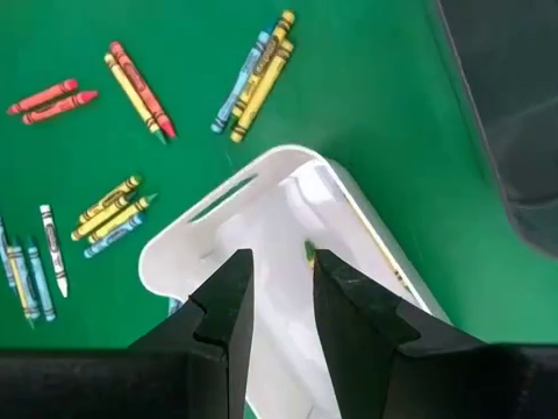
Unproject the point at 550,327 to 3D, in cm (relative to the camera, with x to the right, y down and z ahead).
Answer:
(16.2, 7.1, 23.6)

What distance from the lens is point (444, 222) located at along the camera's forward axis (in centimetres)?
24.6

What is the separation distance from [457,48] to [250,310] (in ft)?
0.705

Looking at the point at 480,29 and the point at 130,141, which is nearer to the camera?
the point at 480,29

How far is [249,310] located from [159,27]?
0.277 metres

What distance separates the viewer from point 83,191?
0.338 m

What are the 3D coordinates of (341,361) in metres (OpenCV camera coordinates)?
(0.014, 0.034, 0.085)

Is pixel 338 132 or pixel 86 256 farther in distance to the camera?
pixel 86 256

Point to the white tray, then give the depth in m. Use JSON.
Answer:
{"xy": [235, 221], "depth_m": 0.290}

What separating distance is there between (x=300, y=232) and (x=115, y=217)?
0.553ft

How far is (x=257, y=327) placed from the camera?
28.8cm

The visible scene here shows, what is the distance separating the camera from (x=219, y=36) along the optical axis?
274 mm

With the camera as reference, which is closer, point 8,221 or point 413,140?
point 413,140

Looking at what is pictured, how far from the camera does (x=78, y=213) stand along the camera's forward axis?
1.131 ft

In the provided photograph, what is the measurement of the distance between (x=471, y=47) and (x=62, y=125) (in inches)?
13.06

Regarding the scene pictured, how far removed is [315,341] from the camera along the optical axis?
28.3cm

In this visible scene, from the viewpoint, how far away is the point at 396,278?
0.257m

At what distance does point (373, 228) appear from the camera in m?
0.186
